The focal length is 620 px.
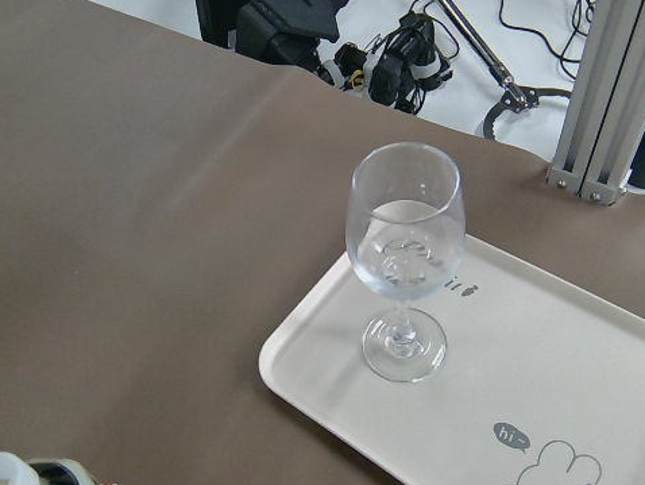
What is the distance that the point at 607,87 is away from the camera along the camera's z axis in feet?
1.644

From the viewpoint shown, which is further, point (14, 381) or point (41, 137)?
point (41, 137)

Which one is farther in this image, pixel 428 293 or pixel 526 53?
pixel 526 53

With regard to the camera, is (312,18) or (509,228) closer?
(509,228)

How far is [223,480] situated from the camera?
46.7 centimetres

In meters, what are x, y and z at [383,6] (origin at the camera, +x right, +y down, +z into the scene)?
(0.097, -0.375, 1.010)

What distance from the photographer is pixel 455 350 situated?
51.1 centimetres

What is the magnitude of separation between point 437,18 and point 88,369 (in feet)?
2.390

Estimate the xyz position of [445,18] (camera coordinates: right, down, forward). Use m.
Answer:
(0.187, -0.340, 0.965)

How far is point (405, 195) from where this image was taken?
39.4 centimetres

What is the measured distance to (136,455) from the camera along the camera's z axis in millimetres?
486

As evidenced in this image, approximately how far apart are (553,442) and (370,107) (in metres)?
0.409

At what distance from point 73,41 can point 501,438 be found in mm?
747

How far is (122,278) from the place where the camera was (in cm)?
59.7

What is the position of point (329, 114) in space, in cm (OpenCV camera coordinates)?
(0.8, -14.4, 71.0)

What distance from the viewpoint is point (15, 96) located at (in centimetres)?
79.6

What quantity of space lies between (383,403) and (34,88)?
612 mm

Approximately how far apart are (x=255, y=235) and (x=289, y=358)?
0.142 meters

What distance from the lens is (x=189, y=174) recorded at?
67.4 cm

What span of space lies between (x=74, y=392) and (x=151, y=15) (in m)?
0.740

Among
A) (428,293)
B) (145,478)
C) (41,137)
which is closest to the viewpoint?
(428,293)

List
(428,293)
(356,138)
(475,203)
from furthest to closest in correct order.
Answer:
(356,138) > (475,203) > (428,293)

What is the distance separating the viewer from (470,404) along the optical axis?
0.481m
